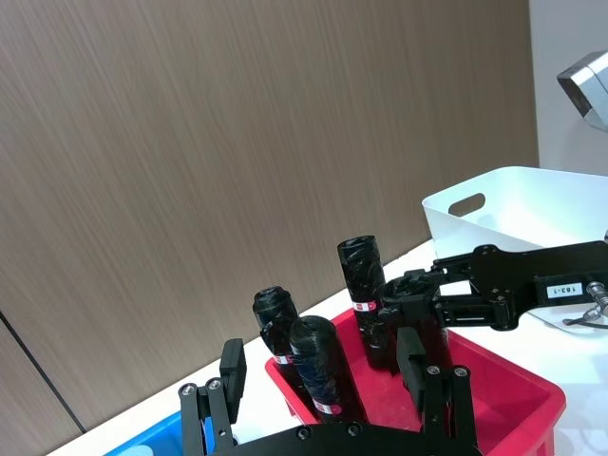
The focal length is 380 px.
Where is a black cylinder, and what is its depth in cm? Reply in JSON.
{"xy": [319, 358], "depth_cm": 29.6}
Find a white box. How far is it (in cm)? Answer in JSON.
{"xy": [535, 208], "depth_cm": 61.4}
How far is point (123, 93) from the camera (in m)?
0.465
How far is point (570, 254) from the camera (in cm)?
26.8
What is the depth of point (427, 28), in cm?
64.9
